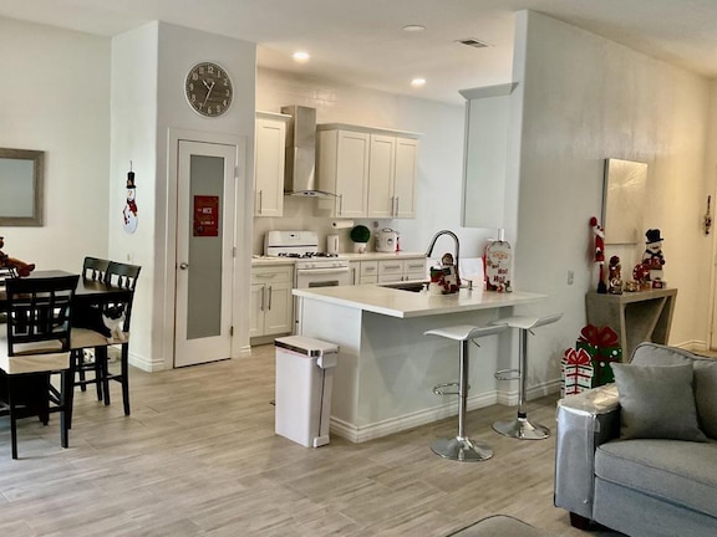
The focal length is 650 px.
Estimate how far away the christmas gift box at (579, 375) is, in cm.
457.4
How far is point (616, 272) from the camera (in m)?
5.52
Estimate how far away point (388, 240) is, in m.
7.99
